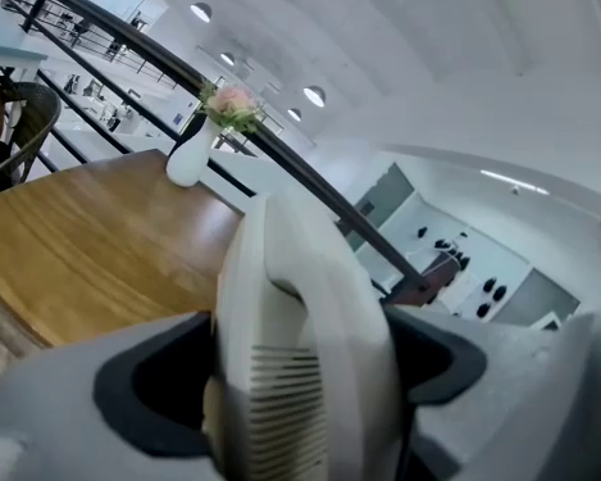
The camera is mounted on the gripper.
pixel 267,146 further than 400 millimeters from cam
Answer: yes
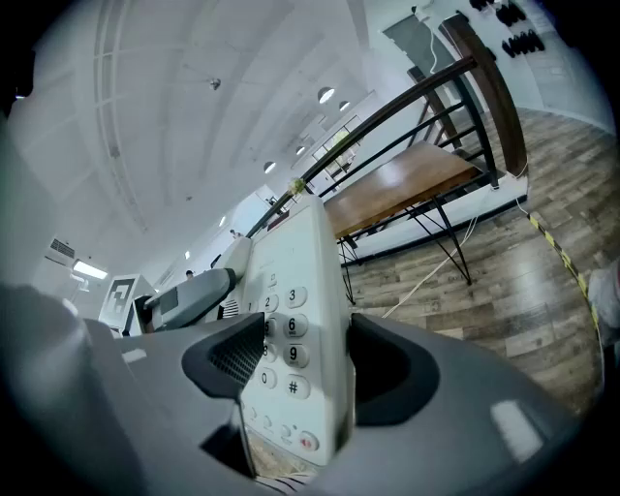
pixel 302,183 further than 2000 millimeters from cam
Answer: no
